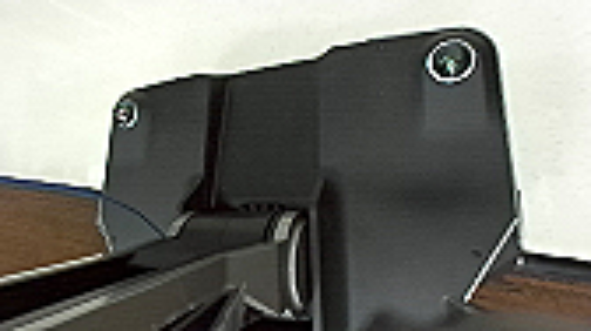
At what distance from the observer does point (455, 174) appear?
38.0cm

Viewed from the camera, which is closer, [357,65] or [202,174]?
[357,65]

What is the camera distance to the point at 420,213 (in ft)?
1.264

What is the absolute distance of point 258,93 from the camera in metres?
0.542

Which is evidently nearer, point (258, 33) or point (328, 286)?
point (328, 286)

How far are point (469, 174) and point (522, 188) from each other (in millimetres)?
290

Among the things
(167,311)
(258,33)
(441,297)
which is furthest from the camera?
(258,33)

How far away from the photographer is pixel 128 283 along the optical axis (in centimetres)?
18.8

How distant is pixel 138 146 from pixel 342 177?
1.235 feet

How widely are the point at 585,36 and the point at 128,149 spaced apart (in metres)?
0.846

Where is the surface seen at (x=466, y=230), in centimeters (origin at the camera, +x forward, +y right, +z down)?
(36.8, 19.8, 7.6)

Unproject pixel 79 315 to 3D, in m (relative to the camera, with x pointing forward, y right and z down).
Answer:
(0.145, -0.098, 0.069)

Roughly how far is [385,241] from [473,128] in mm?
172

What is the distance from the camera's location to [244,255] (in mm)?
292

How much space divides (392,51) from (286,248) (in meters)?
0.290

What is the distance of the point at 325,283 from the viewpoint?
1.296ft

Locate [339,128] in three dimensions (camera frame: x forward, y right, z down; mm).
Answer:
(431, 60, -50)

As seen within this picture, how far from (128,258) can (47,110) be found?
110.7 centimetres

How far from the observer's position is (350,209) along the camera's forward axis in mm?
406

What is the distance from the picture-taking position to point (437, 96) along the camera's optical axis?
397 millimetres

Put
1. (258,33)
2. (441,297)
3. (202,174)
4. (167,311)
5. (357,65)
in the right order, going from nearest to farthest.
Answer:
(167,311), (441,297), (357,65), (202,174), (258,33)

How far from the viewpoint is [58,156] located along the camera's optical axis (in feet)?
3.456

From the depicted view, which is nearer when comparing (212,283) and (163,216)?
(212,283)
